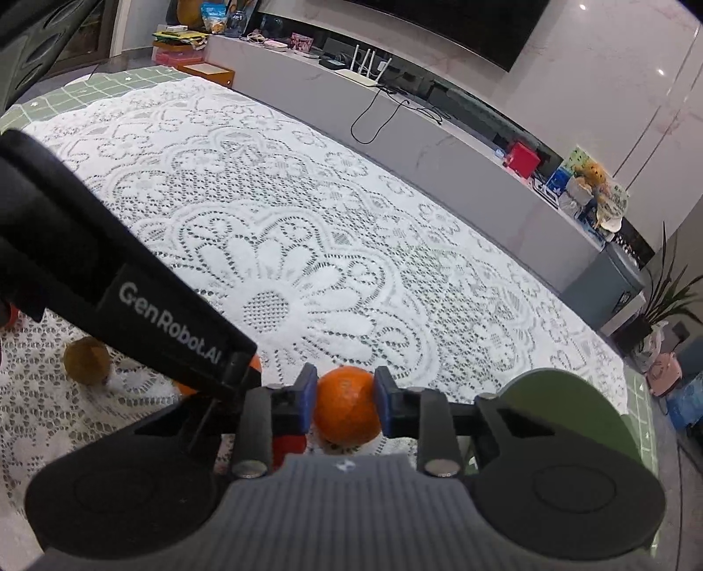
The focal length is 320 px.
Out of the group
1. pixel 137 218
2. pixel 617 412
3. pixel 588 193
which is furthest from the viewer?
pixel 588 193

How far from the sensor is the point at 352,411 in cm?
14.1

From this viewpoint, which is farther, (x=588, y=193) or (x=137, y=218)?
(x=588, y=193)

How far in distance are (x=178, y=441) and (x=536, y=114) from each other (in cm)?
171.2

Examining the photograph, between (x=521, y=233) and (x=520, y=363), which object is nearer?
(x=520, y=363)

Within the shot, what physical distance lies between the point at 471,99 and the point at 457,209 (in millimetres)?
597

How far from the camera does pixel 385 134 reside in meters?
1.364

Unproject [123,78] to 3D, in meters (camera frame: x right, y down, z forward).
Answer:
(-0.416, -0.406, 0.404)

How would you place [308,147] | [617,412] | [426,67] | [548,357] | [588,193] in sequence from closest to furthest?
[617,412] → [548,357] → [308,147] → [588,193] → [426,67]

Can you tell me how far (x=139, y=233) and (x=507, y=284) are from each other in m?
0.384

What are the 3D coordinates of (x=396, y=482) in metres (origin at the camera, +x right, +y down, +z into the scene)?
(0.009, 0.032, 0.049)

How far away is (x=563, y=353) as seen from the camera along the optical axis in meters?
0.320

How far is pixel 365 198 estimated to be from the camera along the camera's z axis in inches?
14.26

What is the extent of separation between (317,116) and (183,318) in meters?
1.654

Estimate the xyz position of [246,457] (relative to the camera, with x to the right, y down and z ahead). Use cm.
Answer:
(-2.1, 3.3, 6.0)

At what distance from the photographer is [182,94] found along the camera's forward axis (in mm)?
407

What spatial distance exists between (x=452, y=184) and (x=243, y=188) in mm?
1265

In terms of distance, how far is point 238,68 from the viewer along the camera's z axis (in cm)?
146.8

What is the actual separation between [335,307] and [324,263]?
0.043m

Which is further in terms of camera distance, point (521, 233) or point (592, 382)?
point (521, 233)

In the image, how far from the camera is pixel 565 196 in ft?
4.094

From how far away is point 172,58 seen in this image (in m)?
1.375

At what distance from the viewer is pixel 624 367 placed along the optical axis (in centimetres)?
36.9
